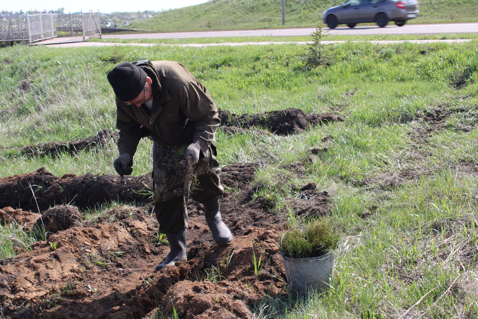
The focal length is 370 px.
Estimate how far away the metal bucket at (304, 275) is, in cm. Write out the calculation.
Edge pixels: (282, 261), (334, 261)
Real size: about 33.4 cm
Size in pixels = 334 - 282 = 52 px
Distance from the camera = focal length * real size / size in pixels = 370 * 33.4 / 52 = 237.7 cm
